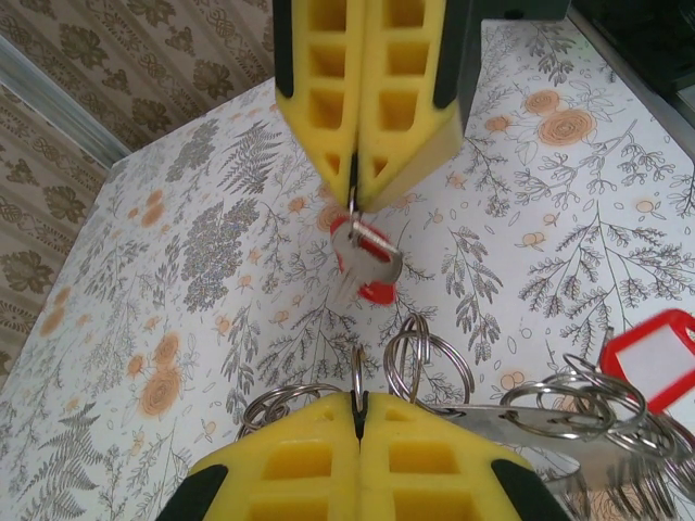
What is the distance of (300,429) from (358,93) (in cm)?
8.2

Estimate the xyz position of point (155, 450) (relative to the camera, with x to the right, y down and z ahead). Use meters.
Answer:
(-0.155, 0.150, 0.332)

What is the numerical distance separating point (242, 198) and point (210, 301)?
13.5 centimetres

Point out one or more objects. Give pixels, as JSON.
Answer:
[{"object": "band", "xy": [504, 422]}]

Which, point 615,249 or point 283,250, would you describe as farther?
point 283,250

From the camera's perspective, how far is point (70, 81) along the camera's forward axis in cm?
69.4

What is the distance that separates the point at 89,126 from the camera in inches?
29.22

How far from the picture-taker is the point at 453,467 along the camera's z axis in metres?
0.067

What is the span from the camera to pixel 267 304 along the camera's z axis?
36.7cm

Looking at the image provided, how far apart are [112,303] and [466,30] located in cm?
50.5

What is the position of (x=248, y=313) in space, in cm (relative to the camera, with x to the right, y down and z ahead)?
(-9.1, 4.6, 37.2)

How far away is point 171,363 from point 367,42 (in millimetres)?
356

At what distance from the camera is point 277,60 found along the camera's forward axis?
0.373ft

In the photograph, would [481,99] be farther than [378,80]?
Yes

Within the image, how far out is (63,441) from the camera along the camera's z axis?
0.390 metres

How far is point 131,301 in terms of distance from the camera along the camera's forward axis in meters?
0.471

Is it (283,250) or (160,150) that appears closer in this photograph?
(283,250)

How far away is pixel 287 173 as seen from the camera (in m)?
0.471
